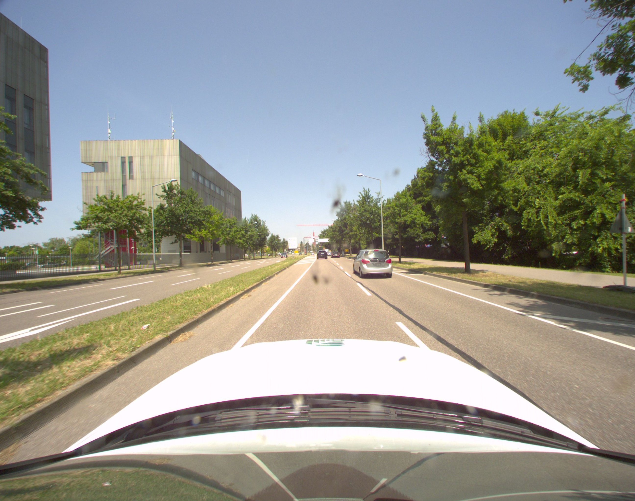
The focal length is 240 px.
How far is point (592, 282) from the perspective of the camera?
892 cm

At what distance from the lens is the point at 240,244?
69.1 meters

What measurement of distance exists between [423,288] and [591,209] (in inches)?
484

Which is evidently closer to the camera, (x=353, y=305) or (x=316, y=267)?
(x=353, y=305)

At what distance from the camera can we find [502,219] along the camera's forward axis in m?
18.3

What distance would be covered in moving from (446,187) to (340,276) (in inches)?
284

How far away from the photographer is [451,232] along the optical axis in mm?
22106

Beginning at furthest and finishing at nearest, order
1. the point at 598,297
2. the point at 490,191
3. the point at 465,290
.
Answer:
the point at 490,191 → the point at 465,290 → the point at 598,297

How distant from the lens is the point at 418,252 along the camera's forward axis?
4822cm

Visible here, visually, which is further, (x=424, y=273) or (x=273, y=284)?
(x=424, y=273)

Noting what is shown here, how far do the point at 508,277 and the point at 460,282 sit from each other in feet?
8.42

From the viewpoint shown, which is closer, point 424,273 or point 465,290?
point 465,290

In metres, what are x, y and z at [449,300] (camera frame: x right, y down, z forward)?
(3.75, 1.48, 6.99)

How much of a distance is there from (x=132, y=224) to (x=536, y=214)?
31.5 meters

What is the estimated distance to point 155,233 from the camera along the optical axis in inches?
1144

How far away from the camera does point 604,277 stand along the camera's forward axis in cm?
963

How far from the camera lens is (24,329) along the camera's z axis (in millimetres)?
5105

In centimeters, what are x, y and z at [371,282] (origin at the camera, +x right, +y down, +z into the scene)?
(226, 154, 1091)

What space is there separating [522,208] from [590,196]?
3751 millimetres

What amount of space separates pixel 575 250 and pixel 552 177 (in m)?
5.14

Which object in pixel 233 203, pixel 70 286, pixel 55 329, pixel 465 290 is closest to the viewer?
pixel 55 329

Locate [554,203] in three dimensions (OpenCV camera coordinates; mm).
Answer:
(13347, -2583, 13660)

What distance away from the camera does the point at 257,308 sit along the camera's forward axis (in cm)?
640
